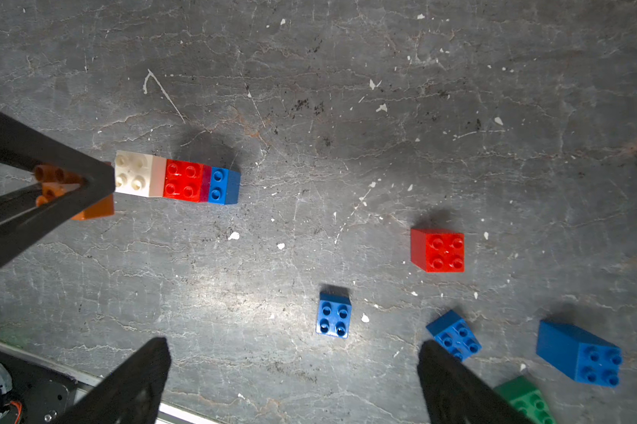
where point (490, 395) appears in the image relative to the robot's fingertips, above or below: below
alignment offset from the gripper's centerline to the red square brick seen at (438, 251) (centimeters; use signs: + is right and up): [12.1, -4.4]
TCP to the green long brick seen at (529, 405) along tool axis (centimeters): 7.4
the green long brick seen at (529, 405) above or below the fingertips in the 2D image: below
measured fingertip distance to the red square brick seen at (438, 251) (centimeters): 17.6
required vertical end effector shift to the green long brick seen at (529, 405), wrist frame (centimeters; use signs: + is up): -17.3
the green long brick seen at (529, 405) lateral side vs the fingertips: right
